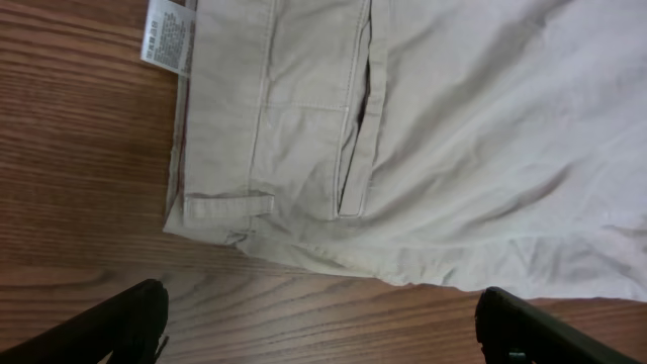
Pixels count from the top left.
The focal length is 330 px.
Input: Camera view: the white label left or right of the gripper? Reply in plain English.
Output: Should be left.
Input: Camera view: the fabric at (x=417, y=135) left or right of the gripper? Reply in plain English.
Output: Should be right.
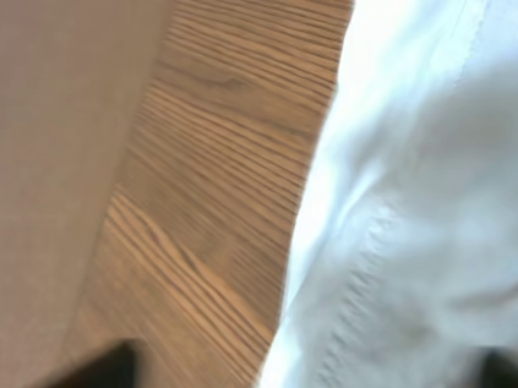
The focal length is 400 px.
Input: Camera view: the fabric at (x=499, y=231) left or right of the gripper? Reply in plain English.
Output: Should be right.
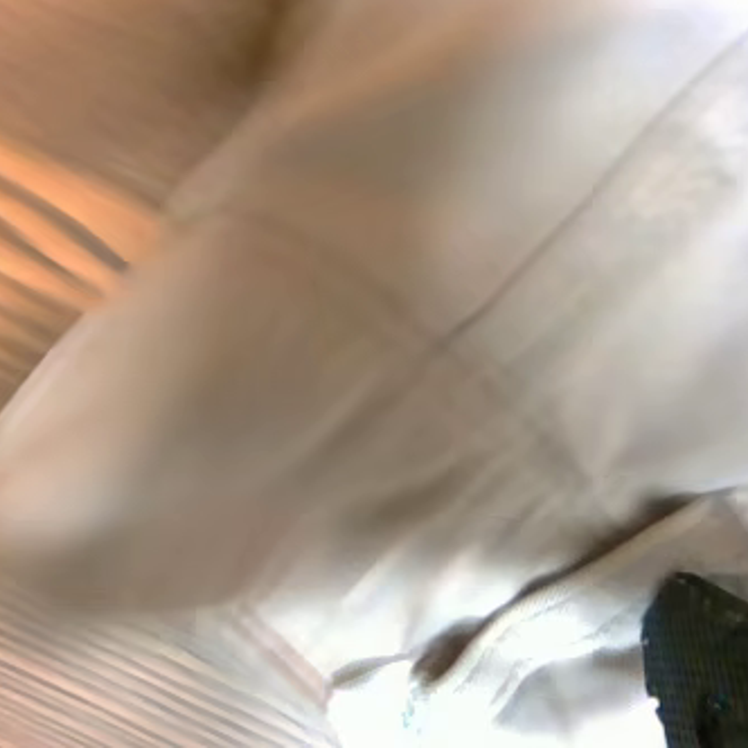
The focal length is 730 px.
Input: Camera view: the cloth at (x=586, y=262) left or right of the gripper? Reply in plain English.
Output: Should be right.
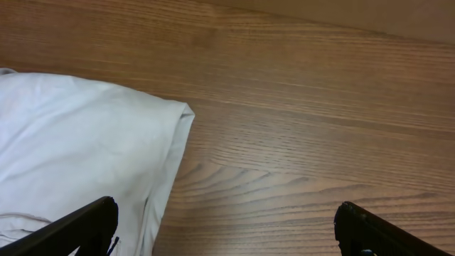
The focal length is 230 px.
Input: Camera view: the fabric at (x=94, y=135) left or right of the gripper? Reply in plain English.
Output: Should be left.
